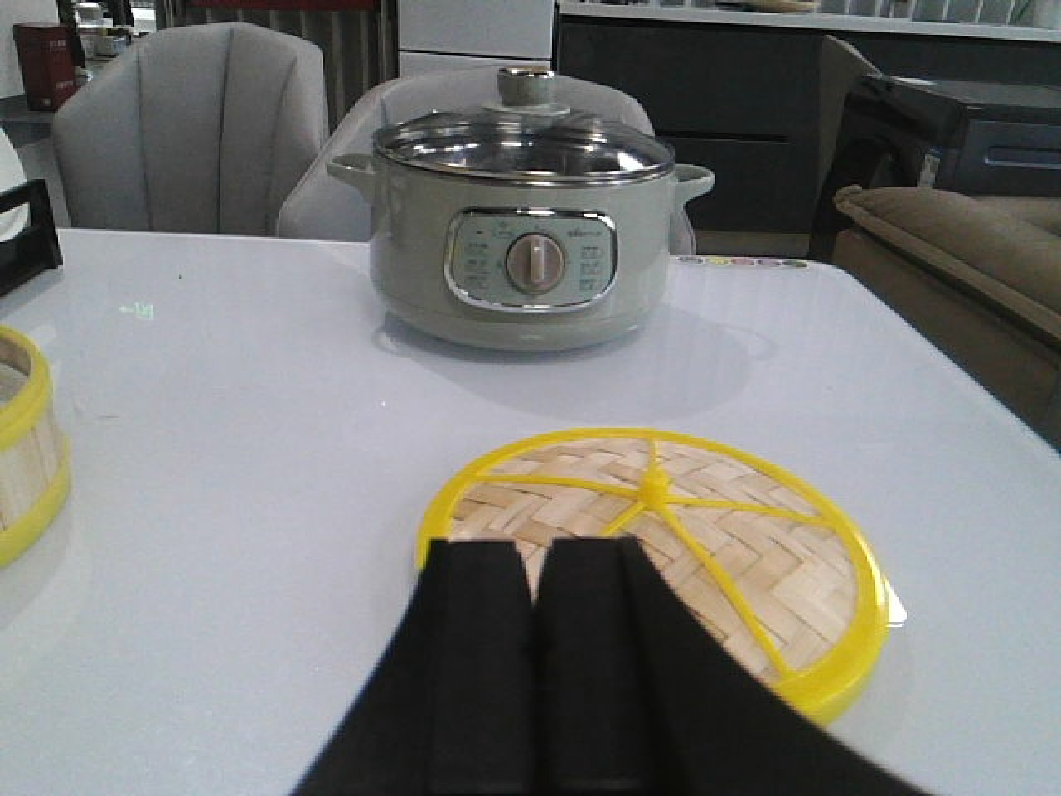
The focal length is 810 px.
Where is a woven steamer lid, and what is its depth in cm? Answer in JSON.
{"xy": [765, 559], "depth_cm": 36.8}
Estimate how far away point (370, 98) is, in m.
1.006
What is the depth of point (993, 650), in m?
0.371
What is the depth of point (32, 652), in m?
0.338
